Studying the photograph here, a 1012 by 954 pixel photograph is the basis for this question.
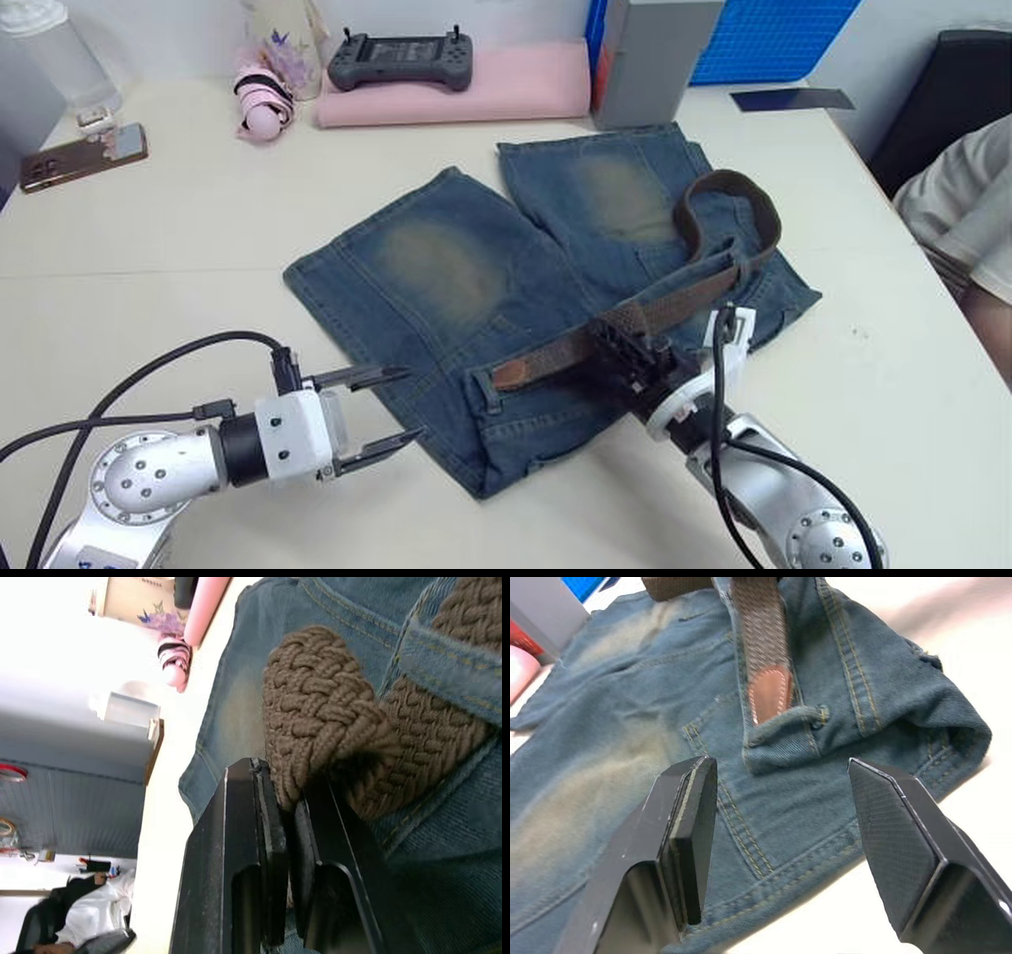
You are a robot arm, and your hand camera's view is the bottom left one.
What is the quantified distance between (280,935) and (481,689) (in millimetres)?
77

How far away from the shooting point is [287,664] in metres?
0.085

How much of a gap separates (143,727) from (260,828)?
0.835 metres

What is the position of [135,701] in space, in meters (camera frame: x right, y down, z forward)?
(-0.294, -0.165, 0.822)

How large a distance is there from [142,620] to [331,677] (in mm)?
622

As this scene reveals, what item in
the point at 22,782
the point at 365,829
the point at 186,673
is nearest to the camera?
the point at 365,829

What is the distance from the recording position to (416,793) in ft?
0.315

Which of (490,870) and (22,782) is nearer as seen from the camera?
(490,870)

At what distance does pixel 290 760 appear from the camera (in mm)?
68

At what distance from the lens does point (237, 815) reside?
0.207ft

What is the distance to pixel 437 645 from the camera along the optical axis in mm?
95

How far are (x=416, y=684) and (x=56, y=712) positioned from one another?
103.8 cm

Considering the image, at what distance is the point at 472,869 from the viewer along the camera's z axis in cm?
8.9

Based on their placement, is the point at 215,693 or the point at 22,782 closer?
the point at 215,693

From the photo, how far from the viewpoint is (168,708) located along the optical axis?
76.7cm

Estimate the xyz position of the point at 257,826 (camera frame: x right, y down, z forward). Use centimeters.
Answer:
(0.1, 1.2, 6.2)

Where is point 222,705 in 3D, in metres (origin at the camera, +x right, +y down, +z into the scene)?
(-0.032, -0.069, 0.366)

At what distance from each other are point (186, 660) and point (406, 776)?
57.5 centimetres

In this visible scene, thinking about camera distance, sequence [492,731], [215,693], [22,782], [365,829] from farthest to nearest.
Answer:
1. [22,782]
2. [215,693]
3. [492,731]
4. [365,829]

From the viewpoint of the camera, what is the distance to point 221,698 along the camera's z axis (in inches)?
14.88

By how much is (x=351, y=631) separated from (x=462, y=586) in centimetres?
7.7

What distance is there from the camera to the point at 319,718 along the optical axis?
0.223 feet

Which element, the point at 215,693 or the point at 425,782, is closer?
the point at 425,782
